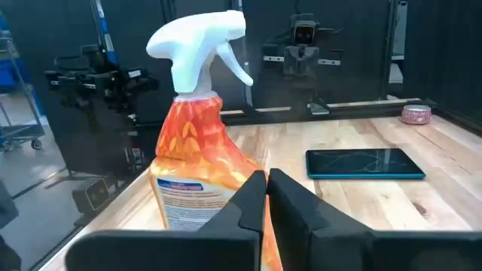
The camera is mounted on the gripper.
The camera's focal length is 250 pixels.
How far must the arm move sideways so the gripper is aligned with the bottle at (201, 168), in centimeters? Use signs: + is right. -4.3
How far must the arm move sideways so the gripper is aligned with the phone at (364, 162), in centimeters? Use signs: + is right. 21.6
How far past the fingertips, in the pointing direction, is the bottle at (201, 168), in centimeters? 7.8
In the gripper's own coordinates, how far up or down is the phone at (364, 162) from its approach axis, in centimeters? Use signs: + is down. 14.9
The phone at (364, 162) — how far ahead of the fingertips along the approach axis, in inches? 12.4
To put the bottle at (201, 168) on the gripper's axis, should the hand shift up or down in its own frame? down
